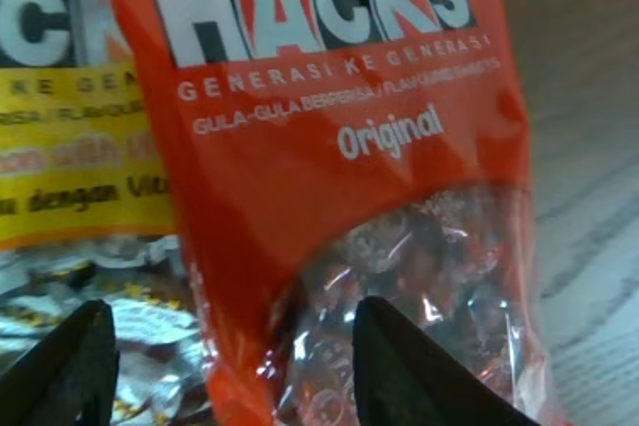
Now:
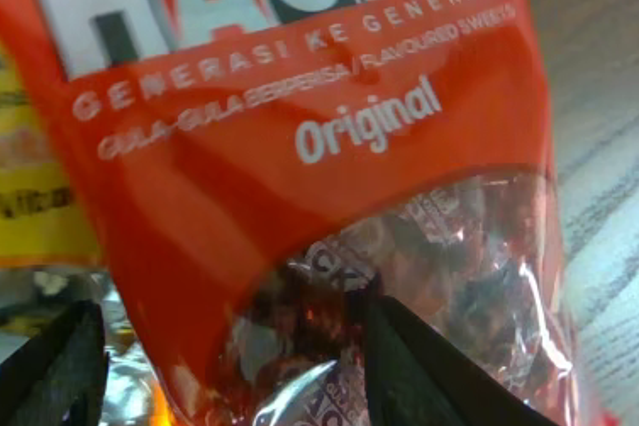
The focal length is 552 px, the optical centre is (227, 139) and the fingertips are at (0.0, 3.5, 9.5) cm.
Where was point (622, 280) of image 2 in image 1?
[620, 299]
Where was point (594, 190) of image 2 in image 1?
[595, 217]
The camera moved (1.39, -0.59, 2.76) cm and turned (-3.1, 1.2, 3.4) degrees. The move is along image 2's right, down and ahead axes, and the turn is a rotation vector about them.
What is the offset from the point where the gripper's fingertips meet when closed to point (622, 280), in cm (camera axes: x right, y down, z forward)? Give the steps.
Same point in image 1: (620, 299)
Lens distortion: small
Corrected for the turn = (620, 299) rotated by (3.1, -1.2, -3.4) degrees = (606, 243)
Shift in y = 243 − 280 = -37 px
Pixels from centre = 243 − 139 = 104 px
Depth = (focal length × move down − pixels from centre × move ahead) / shift = (552 × (-0.59) − 104 × 2.76) / (-37) = (-325.68 − 287.04) / (-37) = -612.72 / (-37) = 16.6 cm
Right of the camera ≈ 12.1 cm
Down from the camera ≈ 4.3 cm
From the fingertips = (right, down, depth) − fingertips = (12.1, 4.3, 16.6) − (0.0, 3.5, 9.5) = (12.1, 0.8, 7.1) cm
Is that point where the fingertips would close? no
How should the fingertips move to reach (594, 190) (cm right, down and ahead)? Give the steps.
Same point in image 1: (595, 217)
Lens distortion: small
Corrected for the turn = (595, 217) rotated by (3.1, -1.2, -3.4) degrees = (580, 165)
Shift in y = 165 − 190 = -25 px
Pixels from centre = 165 − 139 = 26 px
Depth = (focal length × move down − pixels from centre × move ahead) / shift = (552 × (-0.59) − 26 × 2.76) / (-25) = (-325.68 − 71.76) / (-25) = -397.44 / (-25) = 15.9 cm
Right of the camera = (x − centre x) × depth / focal length = (594 − 227) × 15.9 / 552 = 10.6 cm
Down from the camera = (y − centre y) × depth / focal length = (190 − 139) × 15.9 / 552 = 1.5 cm
From the fingertips = (right, down, depth) − fingertips = (10.6, 1.5, 15.9) − (0.0, 3.5, 9.5) = (10.6, -2.0, 6.4) cm
Is that point where the fingertips would close? no
